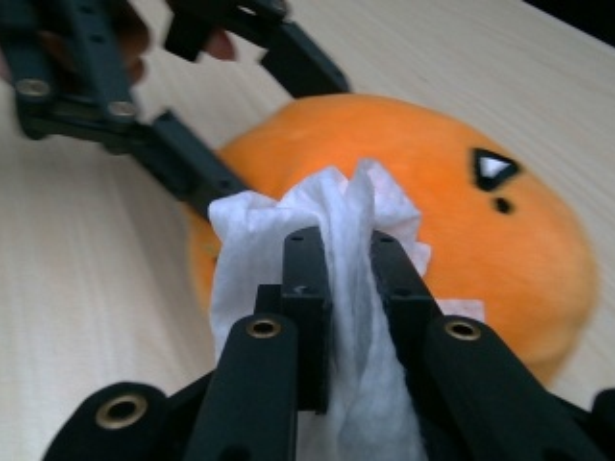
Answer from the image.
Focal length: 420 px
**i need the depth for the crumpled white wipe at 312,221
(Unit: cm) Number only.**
10.3

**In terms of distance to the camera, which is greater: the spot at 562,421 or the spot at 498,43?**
spot at 498,43

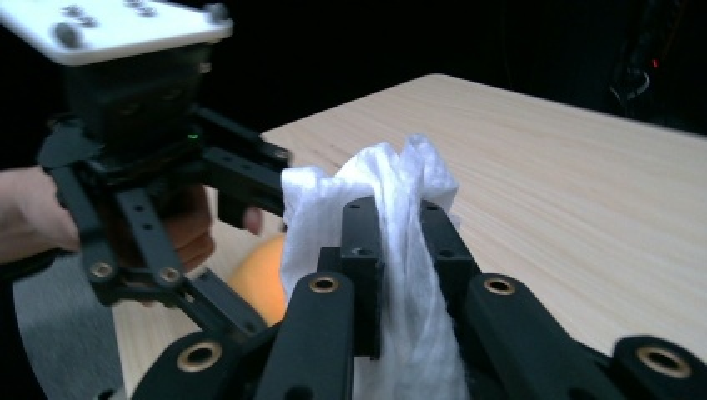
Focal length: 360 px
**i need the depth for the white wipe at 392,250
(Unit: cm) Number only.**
8.5

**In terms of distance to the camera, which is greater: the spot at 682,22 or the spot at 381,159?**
spot at 682,22

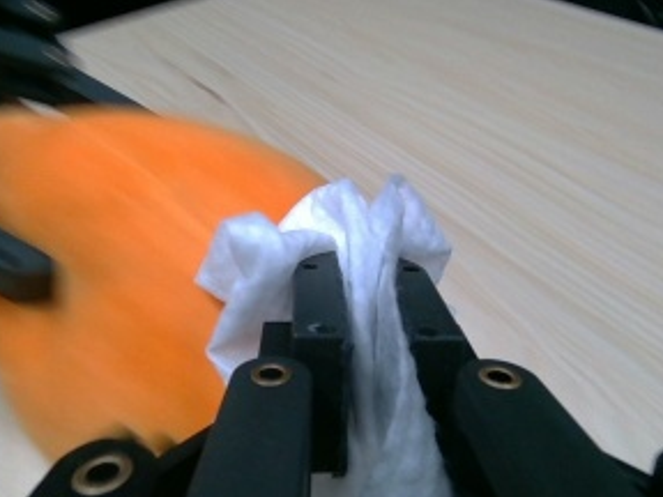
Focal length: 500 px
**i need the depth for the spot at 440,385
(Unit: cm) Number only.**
7.6

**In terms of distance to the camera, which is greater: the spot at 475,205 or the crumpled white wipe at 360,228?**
spot at 475,205

